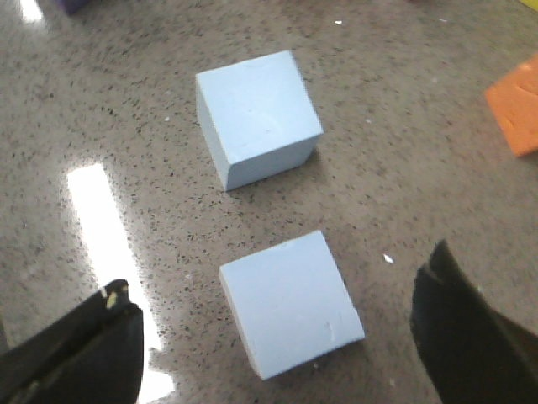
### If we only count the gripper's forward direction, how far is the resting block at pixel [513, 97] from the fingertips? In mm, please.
216 mm

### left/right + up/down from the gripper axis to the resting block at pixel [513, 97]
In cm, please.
right 17.7 cm, up 2.8 cm

